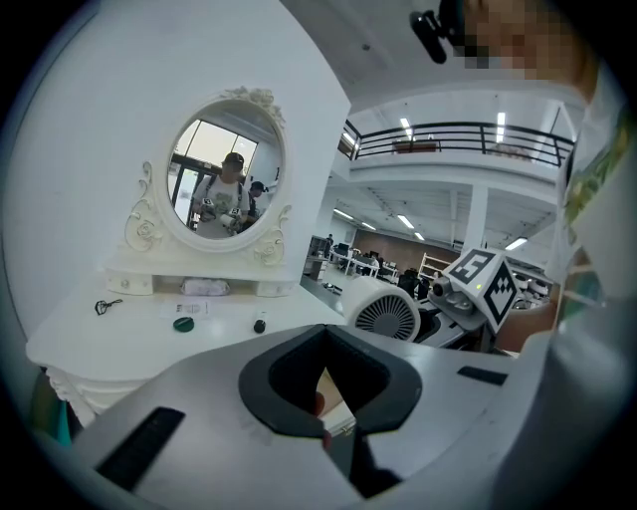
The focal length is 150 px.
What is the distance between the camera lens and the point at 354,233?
18.254ft

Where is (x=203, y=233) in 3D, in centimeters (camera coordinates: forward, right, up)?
(50.6, -46.6, 7.7)

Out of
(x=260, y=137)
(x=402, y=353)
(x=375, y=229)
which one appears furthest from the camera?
(x=375, y=229)

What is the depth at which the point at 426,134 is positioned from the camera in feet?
7.080

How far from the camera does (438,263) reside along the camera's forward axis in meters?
4.715

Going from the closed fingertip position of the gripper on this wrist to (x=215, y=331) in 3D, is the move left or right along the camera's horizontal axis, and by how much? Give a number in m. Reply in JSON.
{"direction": "left", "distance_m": 0.291}

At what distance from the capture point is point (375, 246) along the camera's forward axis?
223.42 inches

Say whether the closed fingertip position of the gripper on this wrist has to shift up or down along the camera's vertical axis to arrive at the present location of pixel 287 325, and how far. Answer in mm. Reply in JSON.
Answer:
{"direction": "down", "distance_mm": 187}

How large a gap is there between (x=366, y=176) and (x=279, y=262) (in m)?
2.857

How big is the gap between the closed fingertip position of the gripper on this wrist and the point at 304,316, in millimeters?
484

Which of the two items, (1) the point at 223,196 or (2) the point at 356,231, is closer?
(1) the point at 223,196

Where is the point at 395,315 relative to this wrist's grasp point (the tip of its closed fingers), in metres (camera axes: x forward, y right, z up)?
(0.018, 0.063, -0.006)

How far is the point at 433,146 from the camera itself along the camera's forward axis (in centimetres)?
208.2

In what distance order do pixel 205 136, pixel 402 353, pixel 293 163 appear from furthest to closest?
1. pixel 293 163
2. pixel 205 136
3. pixel 402 353

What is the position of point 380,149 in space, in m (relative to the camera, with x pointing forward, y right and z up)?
(2.859, 1.342, 2.317)

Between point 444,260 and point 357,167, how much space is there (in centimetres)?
456.3

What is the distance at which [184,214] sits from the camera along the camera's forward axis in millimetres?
446

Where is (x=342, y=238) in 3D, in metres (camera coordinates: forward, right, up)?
(5.367, 0.795, 0.518)

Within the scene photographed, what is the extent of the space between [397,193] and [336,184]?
1.522 metres

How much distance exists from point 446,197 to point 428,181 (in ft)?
3.567

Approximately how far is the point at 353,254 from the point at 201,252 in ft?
17.824

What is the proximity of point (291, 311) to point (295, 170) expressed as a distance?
642mm

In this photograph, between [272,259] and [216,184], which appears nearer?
[216,184]

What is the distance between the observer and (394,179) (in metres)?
2.386

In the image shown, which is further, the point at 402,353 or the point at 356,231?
the point at 356,231

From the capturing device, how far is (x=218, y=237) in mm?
549

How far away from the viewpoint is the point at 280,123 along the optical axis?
1.756 feet
